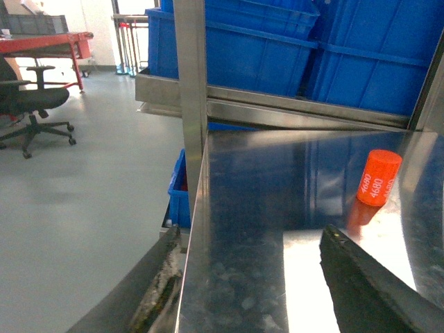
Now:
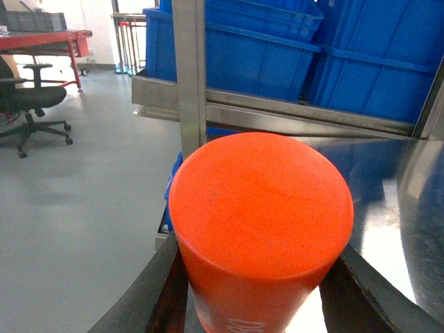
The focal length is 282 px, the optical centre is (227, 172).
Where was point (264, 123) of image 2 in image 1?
[264, 117]
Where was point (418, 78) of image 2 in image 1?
[412, 72]
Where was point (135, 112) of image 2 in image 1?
[138, 109]
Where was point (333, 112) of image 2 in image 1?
[330, 106]
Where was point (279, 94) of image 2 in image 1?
[277, 89]
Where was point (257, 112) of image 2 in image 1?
[257, 107]
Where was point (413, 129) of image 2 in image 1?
[408, 121]
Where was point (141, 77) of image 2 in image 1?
[144, 75]
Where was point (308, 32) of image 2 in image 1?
[305, 29]
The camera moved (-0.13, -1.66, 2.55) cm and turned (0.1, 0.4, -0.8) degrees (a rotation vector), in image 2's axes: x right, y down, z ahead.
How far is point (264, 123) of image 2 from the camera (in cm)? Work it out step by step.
In image 1: (264, 117)
Lens distortion: small
With the camera's turn undone = (264, 117) rotated by (-0.1, -0.4, 0.8) degrees = (263, 118)
Shift in y = 118 − 123 = -5 px, too small to triangulate
Depth ≈ 72.8 cm
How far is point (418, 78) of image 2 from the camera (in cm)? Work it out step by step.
In image 1: (412, 72)
Lens distortion: small
With the camera's turn undone = (412, 72) rotated by (-0.1, -0.4, 0.8) degrees = (410, 76)
Shift in x = 410 − 418 = -8 px, too small to triangulate
Depth ≈ 73.0 cm
